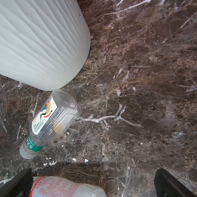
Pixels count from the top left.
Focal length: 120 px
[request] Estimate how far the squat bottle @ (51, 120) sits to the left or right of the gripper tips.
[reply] About 7.2 centimeters to the left.
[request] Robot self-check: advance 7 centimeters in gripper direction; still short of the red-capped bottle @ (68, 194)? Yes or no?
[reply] No
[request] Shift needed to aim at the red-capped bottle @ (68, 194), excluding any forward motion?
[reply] 3.5 centimeters to the left and 11.0 centimeters down, roughly.
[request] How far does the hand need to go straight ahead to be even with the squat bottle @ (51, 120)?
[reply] 12.8 centimeters in the pointing direction.
